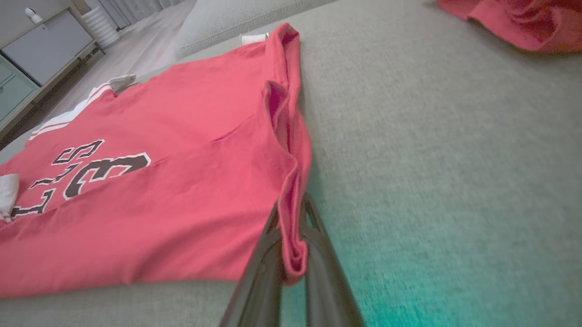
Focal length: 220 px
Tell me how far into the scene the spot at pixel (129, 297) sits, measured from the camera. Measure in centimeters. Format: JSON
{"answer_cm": 12.4}
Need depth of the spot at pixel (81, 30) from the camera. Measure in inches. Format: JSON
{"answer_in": 84.6}
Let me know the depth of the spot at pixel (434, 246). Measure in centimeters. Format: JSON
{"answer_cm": 9.6}
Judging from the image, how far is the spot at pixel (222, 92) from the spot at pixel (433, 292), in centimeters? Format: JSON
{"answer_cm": 20.1}
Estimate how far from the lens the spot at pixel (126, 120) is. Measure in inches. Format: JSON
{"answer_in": 8.6}
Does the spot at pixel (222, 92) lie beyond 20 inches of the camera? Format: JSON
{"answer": false}
